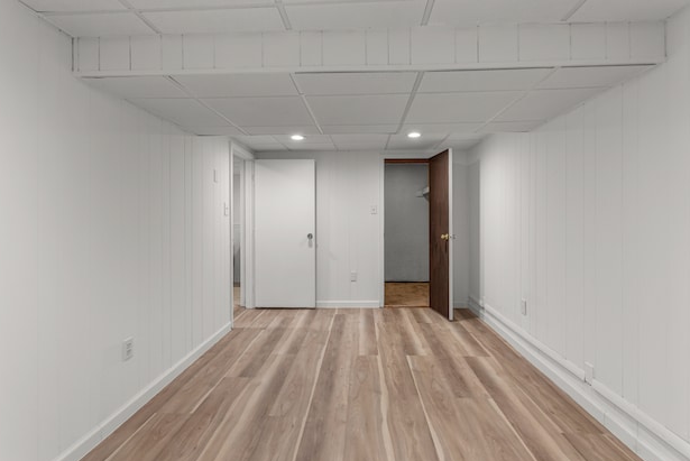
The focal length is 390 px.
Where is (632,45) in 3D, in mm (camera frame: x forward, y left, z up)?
(1743, -1274, 822)

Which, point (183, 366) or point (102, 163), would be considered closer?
point (102, 163)

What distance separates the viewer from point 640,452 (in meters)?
1.91

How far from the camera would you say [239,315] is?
472 cm

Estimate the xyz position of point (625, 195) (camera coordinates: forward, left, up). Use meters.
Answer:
(2.03, -1.45, 0.18)

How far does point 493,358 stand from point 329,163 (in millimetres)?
3034

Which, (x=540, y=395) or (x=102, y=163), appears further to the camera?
(x=540, y=395)

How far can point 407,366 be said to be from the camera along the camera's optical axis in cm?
309

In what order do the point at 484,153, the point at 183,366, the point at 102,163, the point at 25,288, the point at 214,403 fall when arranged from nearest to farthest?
the point at 25,288 → the point at 102,163 → the point at 214,403 → the point at 183,366 → the point at 484,153

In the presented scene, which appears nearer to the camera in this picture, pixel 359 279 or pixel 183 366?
pixel 183 366

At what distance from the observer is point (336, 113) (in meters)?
2.58

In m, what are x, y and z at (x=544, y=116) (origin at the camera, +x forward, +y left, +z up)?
(2.65, -1.35, 0.77)

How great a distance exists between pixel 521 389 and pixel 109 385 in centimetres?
255

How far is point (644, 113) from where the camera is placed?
188cm

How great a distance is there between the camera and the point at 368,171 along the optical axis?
200 inches

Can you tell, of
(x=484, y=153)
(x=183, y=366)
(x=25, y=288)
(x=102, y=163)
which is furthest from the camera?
(x=484, y=153)

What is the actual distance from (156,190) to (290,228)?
2.48 metres

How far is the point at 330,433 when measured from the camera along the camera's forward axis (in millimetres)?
2119

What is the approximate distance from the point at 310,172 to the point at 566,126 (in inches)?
120

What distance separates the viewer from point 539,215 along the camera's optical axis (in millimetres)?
3025

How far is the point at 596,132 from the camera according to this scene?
7.40ft

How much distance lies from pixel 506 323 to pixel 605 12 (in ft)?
9.23

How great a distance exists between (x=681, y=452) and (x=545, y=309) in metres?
1.33
